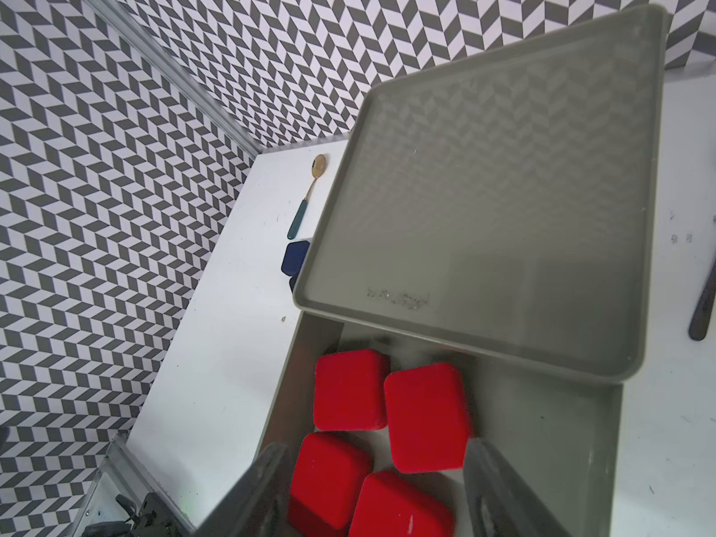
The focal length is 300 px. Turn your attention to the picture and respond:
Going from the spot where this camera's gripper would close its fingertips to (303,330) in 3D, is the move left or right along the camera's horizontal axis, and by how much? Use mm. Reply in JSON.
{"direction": "left", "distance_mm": 46}

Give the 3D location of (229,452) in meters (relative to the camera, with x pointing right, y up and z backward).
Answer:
(-0.202, -0.271, -0.459)

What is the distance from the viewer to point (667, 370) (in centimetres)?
26.0

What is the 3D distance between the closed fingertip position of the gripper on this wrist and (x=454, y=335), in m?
0.08

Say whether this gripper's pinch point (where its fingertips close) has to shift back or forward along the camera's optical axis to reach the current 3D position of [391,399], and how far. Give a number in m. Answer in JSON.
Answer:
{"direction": "forward", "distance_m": 0.103}

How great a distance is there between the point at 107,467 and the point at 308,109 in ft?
2.58

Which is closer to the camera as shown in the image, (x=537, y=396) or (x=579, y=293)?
(x=579, y=293)

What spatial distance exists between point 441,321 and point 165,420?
0.63 meters

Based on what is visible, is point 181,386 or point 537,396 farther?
point 181,386

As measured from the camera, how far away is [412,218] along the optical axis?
198mm

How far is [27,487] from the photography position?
0.53m

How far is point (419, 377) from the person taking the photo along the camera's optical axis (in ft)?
0.63

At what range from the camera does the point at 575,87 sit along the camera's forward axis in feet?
0.58

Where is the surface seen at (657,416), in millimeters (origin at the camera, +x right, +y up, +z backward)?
(257, -119, -251)

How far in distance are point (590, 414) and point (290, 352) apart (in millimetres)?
187

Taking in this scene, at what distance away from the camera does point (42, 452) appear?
21.23 inches

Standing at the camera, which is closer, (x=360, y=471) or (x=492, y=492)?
(x=492, y=492)

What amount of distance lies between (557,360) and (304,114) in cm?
63.0

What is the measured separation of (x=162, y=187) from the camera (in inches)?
25.61

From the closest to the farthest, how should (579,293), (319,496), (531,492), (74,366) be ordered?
1. (531,492)
2. (579,293)
3. (319,496)
4. (74,366)

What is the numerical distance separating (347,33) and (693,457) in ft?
1.90

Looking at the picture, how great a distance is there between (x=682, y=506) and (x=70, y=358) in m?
0.86

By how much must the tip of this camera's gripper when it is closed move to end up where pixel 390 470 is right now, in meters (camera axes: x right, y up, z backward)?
(0.017, -0.073, -0.104)

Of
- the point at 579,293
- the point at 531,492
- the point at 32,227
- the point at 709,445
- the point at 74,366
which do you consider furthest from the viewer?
the point at 74,366

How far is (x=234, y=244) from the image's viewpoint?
667mm

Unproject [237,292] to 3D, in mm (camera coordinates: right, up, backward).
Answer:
(-243, -48, -604)

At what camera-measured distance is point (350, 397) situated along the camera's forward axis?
214mm
